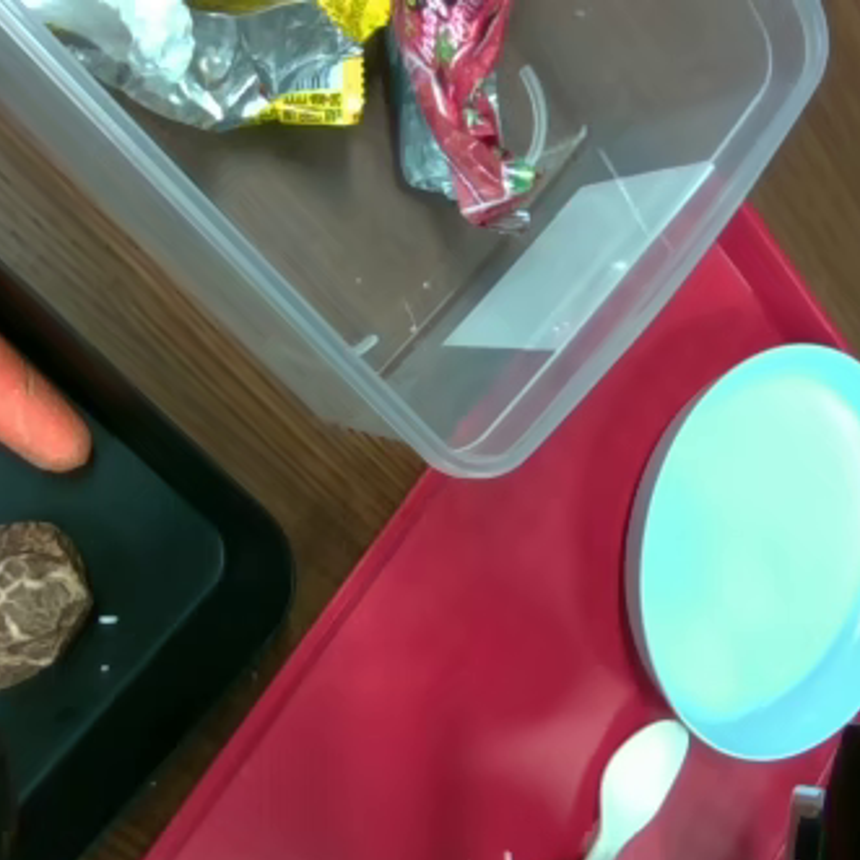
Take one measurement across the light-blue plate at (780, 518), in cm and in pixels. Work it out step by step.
True size ≈ 18.6 cm
Edge pixels: (738, 757), (813, 346)
Apparent size = √((813 − 738)² + (757 − 346)²) = 418 px
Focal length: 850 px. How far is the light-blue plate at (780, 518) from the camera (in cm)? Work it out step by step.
Distance from the camera = focal length × true size / apparent size = 850 × 18.6 / 418 = 37.8 cm
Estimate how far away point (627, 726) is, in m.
0.360
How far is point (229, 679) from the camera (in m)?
0.240
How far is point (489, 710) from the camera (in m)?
0.326
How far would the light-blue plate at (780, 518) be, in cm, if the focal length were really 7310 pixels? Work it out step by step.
Distance from the camera = focal length × true size / apparent size = 7310 × 18.6 / 418 = 325.3 cm
